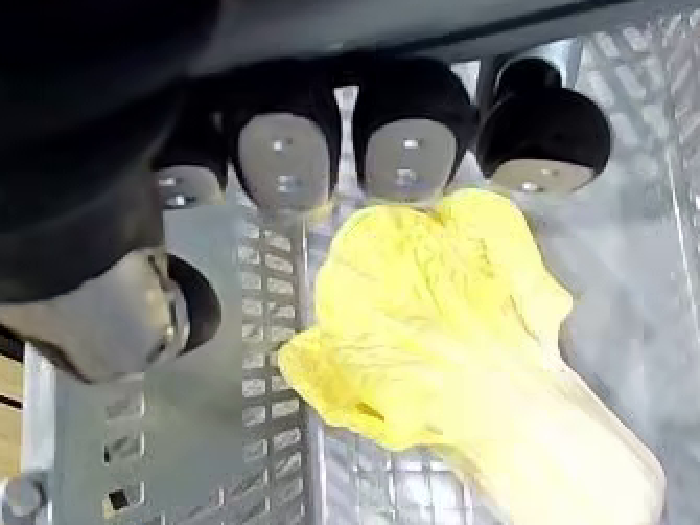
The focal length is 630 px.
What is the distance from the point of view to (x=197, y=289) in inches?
4.62

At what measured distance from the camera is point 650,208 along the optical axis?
32.1 centimetres

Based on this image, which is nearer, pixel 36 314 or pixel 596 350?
pixel 36 314

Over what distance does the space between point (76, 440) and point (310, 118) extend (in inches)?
6.42

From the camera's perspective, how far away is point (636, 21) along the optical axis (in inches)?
3.11

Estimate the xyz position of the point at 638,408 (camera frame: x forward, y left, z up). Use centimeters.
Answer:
(31.7, -13.6, -6.9)

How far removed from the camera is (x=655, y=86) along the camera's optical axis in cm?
31.8

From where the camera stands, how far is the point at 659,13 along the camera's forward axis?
0.256ft

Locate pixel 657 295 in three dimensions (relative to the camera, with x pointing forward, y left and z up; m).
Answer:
(0.322, -0.148, -0.016)

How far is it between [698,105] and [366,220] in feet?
0.484

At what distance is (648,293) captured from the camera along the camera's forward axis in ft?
1.061

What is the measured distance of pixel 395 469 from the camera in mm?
348

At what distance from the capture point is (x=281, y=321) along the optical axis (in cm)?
33.0

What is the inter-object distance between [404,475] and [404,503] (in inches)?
0.54

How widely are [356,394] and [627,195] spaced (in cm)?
16.6

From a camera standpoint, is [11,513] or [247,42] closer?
[247,42]

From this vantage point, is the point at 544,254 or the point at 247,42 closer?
the point at 247,42
